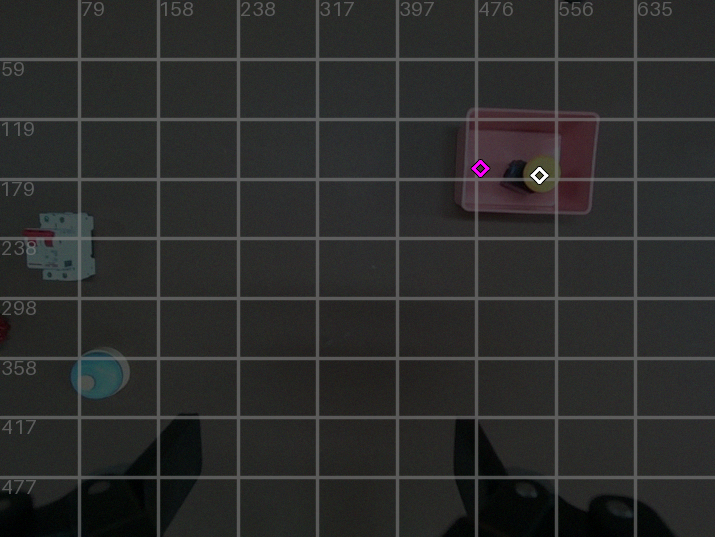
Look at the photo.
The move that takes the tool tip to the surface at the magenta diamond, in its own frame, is six inches to the right, six inches up and fifteen inches forward.
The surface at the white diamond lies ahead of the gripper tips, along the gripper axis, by twelve inches.
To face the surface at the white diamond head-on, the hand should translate eight inches to the right and five inches up.
